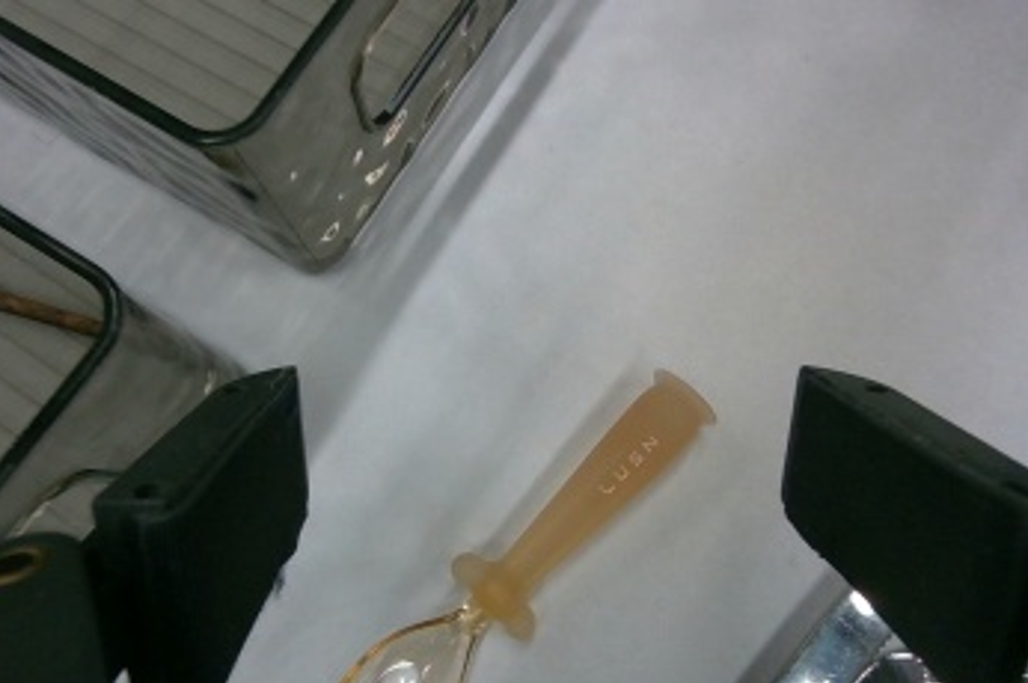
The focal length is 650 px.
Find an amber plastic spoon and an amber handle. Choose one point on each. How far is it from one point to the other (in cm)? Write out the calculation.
Amber plastic spoon: at (405, 675), depth ≈ 16.9 cm
Amber handle: at (661, 423), depth ≈ 17.6 cm
Offset in the image plane ≈ 9.5 cm
Depth offset = 17.6 - 16.9 = 0.7 cm
Distance = √(offset in the image plane² + depth offset²) = √(9.5² + 0.7²) = 9.5 cm
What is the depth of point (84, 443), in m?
0.120
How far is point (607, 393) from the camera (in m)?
0.186
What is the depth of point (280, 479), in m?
0.085
